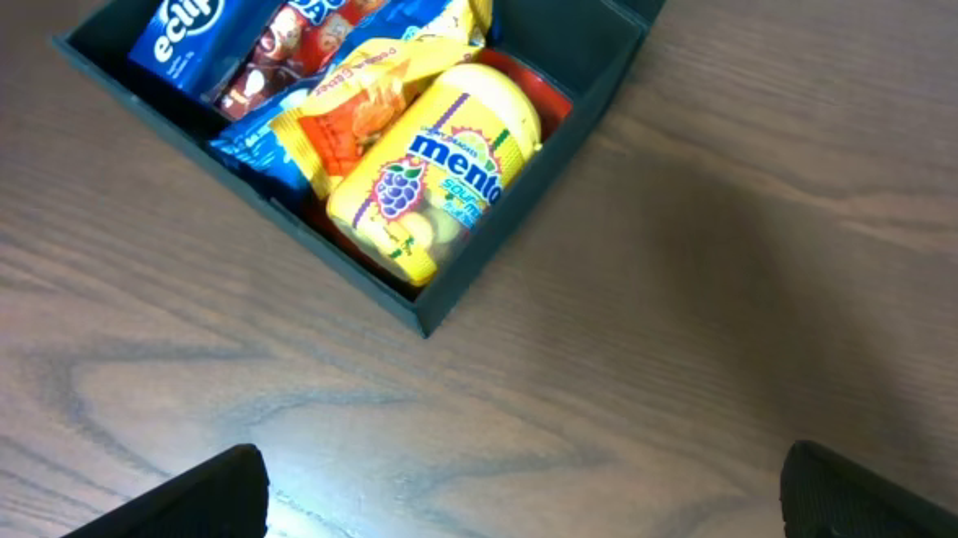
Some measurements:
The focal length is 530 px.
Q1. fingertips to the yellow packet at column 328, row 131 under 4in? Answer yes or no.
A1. No.

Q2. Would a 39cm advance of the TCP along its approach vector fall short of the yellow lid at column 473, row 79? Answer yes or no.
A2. No.

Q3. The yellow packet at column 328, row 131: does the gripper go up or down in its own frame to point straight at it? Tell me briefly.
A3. Move the gripper up.

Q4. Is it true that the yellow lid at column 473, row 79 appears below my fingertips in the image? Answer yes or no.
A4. No.

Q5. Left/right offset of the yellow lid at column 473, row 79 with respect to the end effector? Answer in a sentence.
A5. The horizontal offset in the image from the tool tip to the yellow lid at column 473, row 79 is 22mm to the left.

